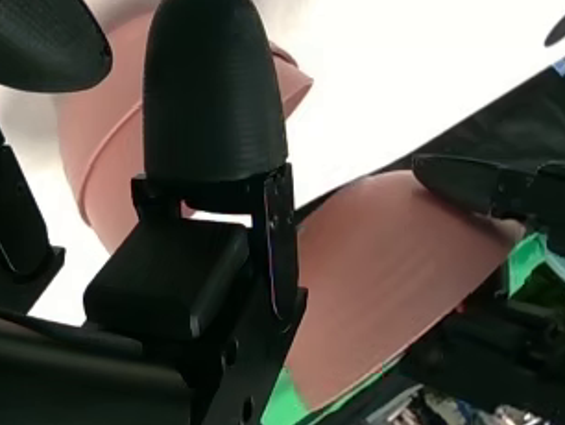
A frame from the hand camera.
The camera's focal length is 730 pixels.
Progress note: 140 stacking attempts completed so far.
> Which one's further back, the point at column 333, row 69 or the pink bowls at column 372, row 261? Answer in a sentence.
When the point at column 333, row 69 and the pink bowls at column 372, row 261 are compared by camera distance, the farther is the point at column 333, row 69.
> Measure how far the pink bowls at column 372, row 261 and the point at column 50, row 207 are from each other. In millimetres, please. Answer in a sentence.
The point at column 50, row 207 lies at a distance from the pink bowls at column 372, row 261 of about 198 millimetres.
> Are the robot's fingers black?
Yes, they are black.
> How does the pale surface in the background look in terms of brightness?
It is very bright and looks washed out to white.
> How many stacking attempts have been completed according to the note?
140 attempts
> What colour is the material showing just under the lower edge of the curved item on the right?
Bright green
